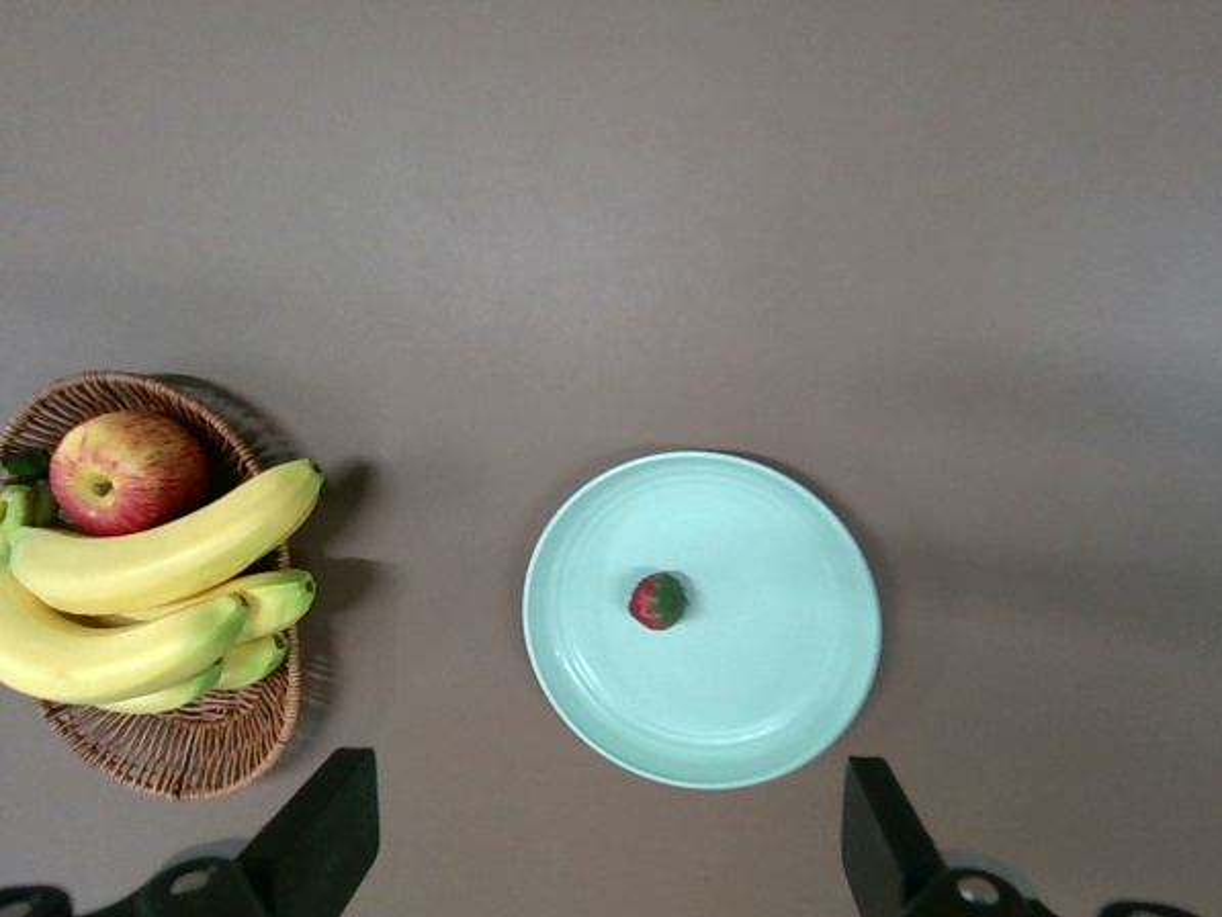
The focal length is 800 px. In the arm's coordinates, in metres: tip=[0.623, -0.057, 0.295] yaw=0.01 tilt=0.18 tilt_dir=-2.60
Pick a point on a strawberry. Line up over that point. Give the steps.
Strawberry: pixel (658, 604)
Where the gripper would land: (724, 519)
Gap right in the picture: about -0.033 m
Gap up in the picture: about -0.043 m
Picture right, in the arm's axes = (cos(yaw), sin(yaw)) = (cos(0.01), sin(0.01)) = (1.000, 0.010)
Picture up, in the arm's axes = (-sin(yaw), cos(yaw)) = (-0.010, 1.000)
Move = gap right * picture right + gap up * picture up = -0.033 * (1.000, 0.010) + (-0.043) * (-0.010, 1.000) = (-0.033, -0.043) m
Target = tip + move = (0.623, -0.057) + (-0.033, -0.043) = (0.590, -0.100) m
Length of the move = sqrt((-0.033)^2 + (-0.043)^2) = 0.054 m
Already lined up (within 0.02 m)? 0.054 >= 0.02, so no
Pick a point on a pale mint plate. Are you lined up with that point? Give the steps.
Pale mint plate: pixel (729, 696)
Where the gripper would land: (724, 519)
Gap right in the picture: about 0.003 m
Gap up in the picture: about -0.107 m
Picture right, in the arm's axes = (cos(yaw), sin(yaw)) = (cos(0.01), sin(0.01)) = (1.000, 0.010)
Picture up, in the arm's axes = (-sin(yaw), cos(yaw)) = (-0.010, 1.000)
Move = gap right * picture right + gap up * picture up = 0.003 * (1.000, 0.010) + (-0.107) * (-0.010, 1.000) = (0.004, -0.107) m
Target = tip + move = (0.623, -0.057) + (0.004, -0.107) = (0.627, -0.164) m
Length of the move = sqrt(0.004^2 + (-0.107)^2) = 0.107 m
Lined up (within 0.02 m)? 0.107 >= 0.02, so no
